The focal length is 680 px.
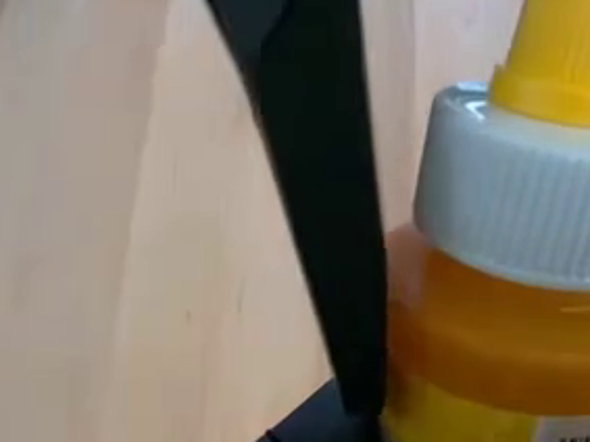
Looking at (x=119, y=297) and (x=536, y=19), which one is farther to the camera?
(x=119, y=297)

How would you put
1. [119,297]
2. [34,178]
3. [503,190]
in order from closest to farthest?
[503,190]
[119,297]
[34,178]

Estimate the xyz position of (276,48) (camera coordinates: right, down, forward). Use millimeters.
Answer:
(-1, -16, 64)

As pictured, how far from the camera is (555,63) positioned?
0.203ft

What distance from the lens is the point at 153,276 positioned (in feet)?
1.113

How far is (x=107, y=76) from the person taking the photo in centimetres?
39.4

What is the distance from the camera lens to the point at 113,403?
315mm

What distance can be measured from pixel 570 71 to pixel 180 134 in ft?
1.061

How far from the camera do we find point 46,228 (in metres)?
0.358

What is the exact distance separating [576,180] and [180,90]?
34.3cm

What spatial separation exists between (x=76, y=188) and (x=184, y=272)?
76mm

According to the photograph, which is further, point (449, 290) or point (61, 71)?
point (61, 71)

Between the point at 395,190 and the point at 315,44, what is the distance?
0.282m

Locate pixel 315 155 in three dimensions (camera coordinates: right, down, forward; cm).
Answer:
(0.2, -0.6, 6.5)

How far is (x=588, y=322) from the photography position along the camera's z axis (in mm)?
63

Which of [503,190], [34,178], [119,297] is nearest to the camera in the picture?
[503,190]

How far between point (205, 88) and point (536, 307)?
1.104 ft

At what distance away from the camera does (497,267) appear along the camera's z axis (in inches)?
2.50

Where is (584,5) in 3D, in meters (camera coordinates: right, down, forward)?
(0.027, -0.020, 0.060)

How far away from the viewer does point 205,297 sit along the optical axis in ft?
1.087

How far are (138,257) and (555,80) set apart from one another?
0.301 meters

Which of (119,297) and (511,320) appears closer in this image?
(511,320)

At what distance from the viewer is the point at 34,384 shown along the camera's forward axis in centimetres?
32.4
